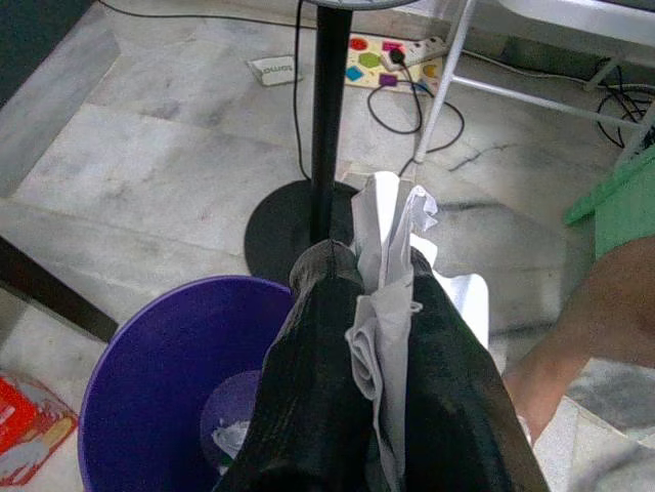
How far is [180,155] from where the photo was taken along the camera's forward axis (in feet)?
2.97

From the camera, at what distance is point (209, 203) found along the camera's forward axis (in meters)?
0.86

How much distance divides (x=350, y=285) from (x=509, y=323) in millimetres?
794

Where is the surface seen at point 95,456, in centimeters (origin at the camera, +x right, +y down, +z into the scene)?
(-20.9, 19.2, 37.9)

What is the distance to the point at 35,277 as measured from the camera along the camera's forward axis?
51.0 cm

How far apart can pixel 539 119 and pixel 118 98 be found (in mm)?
994

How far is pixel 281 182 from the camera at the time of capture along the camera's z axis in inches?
34.84

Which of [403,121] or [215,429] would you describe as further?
[403,121]

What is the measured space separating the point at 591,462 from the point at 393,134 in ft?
2.35

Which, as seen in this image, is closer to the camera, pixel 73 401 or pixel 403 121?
pixel 73 401

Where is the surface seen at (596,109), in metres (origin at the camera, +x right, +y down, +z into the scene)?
(0.653, -0.327, 1.007)

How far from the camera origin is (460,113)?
3.265ft

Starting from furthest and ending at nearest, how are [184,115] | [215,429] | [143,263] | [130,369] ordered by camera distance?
[184,115]
[143,263]
[215,429]
[130,369]

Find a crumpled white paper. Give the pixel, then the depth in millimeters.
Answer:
(390, 256), 81 millimeters

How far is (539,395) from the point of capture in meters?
0.65

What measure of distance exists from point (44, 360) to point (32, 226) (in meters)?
0.28

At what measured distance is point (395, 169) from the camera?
2.993 feet

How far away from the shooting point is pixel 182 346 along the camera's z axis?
522mm
